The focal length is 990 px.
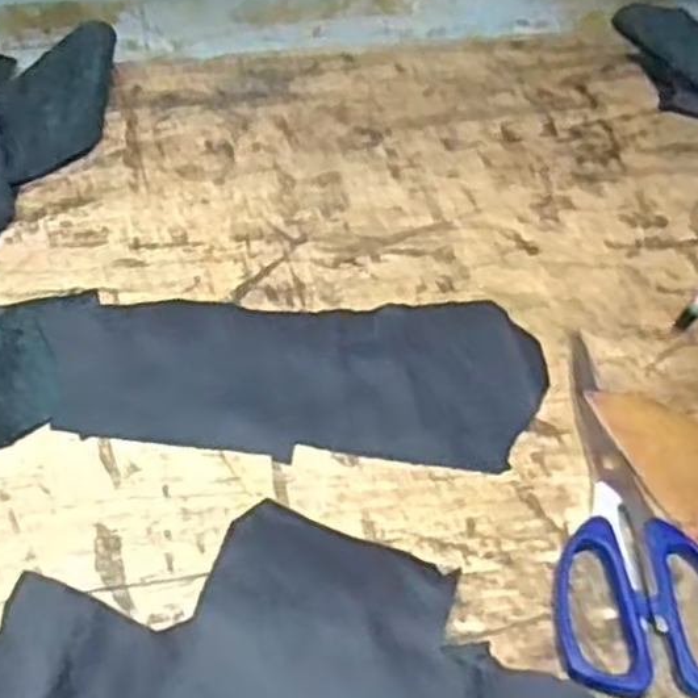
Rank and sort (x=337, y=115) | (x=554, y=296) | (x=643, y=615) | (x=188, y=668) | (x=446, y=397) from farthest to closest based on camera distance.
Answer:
(x=337, y=115) > (x=554, y=296) > (x=446, y=397) > (x=643, y=615) > (x=188, y=668)

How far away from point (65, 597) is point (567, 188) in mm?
389

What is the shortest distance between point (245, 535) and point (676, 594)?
19.2 cm

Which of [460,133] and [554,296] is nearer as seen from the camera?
[554,296]

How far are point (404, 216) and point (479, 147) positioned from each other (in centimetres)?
8.0

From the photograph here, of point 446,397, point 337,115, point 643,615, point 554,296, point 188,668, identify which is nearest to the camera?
point 188,668

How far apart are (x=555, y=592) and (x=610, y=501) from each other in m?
0.055

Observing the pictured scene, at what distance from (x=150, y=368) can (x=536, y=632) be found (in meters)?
0.219

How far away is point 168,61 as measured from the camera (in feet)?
2.108

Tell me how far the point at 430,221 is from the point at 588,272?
3.62 inches

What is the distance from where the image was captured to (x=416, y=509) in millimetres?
462

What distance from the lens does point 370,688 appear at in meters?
0.397

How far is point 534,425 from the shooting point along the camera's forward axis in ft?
1.645

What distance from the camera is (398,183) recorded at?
0.592 meters

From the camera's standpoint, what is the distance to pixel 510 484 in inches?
18.83

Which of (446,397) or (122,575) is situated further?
(446,397)

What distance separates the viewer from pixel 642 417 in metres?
0.508

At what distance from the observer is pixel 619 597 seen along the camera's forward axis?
0.443m

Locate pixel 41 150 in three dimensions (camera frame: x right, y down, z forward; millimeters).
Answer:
(-179, -116, 561)

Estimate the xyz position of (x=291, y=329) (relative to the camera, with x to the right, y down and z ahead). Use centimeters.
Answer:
(-3.0, -1.0, 51.3)

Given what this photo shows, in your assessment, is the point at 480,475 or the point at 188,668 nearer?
the point at 188,668

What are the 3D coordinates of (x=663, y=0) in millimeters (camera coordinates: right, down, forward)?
(215, -240, 714)

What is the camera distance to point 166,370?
19.23 inches
